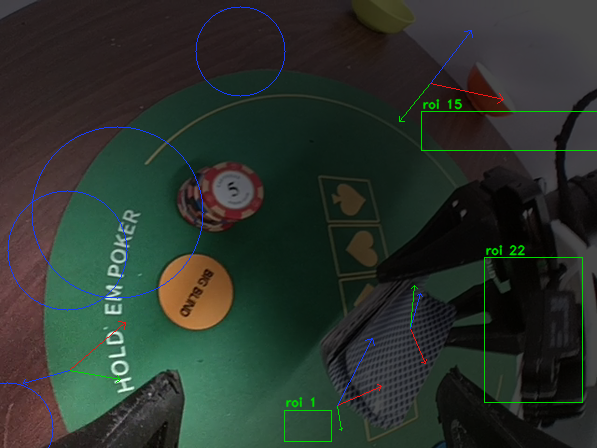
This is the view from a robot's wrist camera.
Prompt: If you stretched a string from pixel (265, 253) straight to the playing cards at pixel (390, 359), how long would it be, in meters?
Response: roughly 0.116 meters

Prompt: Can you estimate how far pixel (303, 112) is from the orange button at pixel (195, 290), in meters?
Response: My estimate is 0.193 meters.

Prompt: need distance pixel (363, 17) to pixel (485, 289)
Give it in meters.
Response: It comes to 0.430 meters.

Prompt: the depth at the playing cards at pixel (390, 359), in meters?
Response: The depth is 0.149 meters.

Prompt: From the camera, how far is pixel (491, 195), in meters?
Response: I'd say 0.147 meters.

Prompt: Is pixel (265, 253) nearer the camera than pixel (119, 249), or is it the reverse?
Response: Pixel (119, 249) sits closer.

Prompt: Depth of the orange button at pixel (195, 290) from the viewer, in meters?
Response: 0.190 meters or so.

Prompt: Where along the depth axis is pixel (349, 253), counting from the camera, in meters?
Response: Maybe 0.255 meters.

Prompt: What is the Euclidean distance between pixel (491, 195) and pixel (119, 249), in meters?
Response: Just about 0.224 meters.

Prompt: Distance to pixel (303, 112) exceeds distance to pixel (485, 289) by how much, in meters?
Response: Estimated 0.101 meters.

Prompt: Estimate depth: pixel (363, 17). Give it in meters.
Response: 0.403 meters or so.

